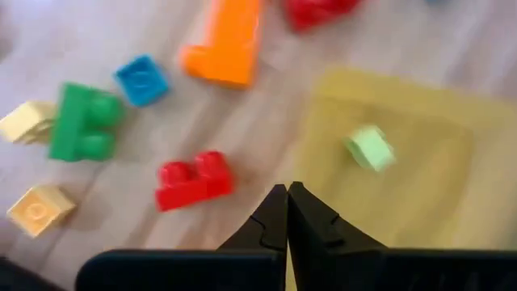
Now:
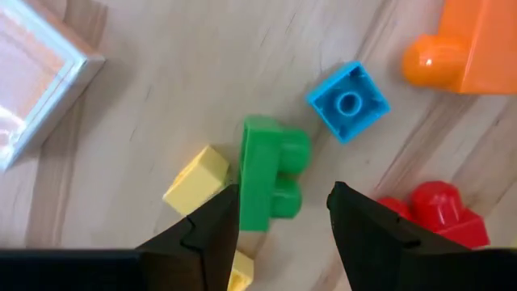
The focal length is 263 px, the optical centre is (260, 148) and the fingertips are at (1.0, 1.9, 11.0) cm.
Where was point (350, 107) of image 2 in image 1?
[141, 82]
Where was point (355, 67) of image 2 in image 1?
[143, 56]
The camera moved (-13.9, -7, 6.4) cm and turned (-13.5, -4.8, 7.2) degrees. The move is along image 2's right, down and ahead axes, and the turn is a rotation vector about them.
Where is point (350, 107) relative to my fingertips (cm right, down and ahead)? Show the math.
In image 1: (141, 82)
Lens distortion: small
Without the rotation = (141, 82) rotated by (13.5, 4.8, -7.2) degrees = (146, 30)
Shift in x = 146 - 350 = -204 px
Pixels from centre = 146 - 260 = -114 px
Depth = (focal length · move right - pixels from centre · move ahead) / shift = (263 · (-13.9) - (-114) · 6.4) / (-204) = (-3655.7 - (-729.6)) / (-204) = -2926.1 / (-204) = 14.3 cm
Right of the camera = (x - centre x) · depth / focal length = (350 - 260) · 14.3 / 263 = 4.9 cm
Down from the camera = (y - centre y) · depth / focal length = (107 - 148) · 14.3 / 263 = -2.2 cm
From the fingertips = (right, down, depth) - fingertips = (4.9, -2.2, 14.3) - (1.0, 1.9, 11.0) = (3.9, -4.1, 3.3) cm
Between the fingers? no
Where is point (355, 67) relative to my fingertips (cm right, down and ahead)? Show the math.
In image 1: (143, 56)
Lens distortion: small
Without the rotation = (143, 56) rotated by (13.5, 4.8, -7.2) degrees = (142, 0)
Shift in x = 142 - 355 = -213 px
Pixels from centre = 142 - 260 = -118 px
Depth = (focal length · move right - pixels from centre · move ahead) / shift = (263 · (-13.9) - (-118) · 6.4) / (-213) = (-3655.7 - (-755.2)) / (-213) = -2900.5 / (-213) = 13.6 cm
Right of the camera = (x - centre x) · depth / focal length = (355 - 260) · 13.6 / 263 = 4.9 cm
Down from the camera = (y - centre y) · depth / focal length = (67 - 148) · 13.6 / 263 = -4.2 cm
From the fingertips = (right, down, depth) - fingertips = (4.9, -4.2, 13.6) - (1.0, 1.9, 11.0) = (3.9, -6.1, 2.6) cm
Between the fingers? no
